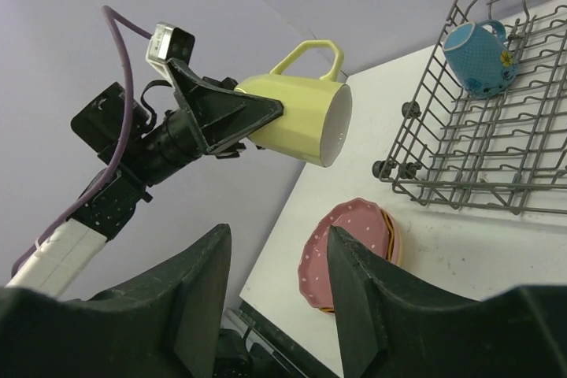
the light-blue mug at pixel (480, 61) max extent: 11.9 cm.
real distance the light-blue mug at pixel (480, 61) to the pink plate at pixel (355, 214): 30.8 cm.
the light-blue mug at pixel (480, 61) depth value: 51.0 cm.
